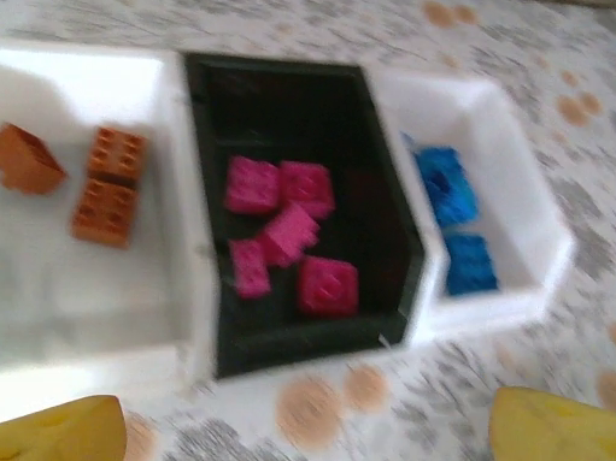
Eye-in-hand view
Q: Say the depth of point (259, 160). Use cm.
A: Point (259, 160) sits about 34.1 cm away.
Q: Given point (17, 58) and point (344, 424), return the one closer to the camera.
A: That would be point (17, 58).
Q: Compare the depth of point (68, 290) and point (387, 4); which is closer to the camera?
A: Going with point (68, 290).
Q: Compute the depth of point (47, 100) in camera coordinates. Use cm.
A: 26.3 cm from the camera.
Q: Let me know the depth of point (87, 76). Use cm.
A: It's 25.7 cm away.
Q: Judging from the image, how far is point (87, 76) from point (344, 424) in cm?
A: Estimated: 25.3 cm.
